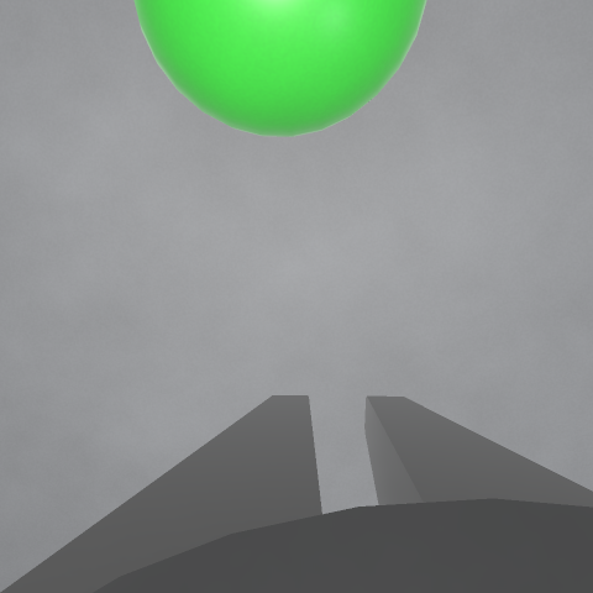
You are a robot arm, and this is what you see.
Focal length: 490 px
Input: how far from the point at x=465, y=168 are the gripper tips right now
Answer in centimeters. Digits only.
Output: 9.1
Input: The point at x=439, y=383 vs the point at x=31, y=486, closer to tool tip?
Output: point at x=439, y=383
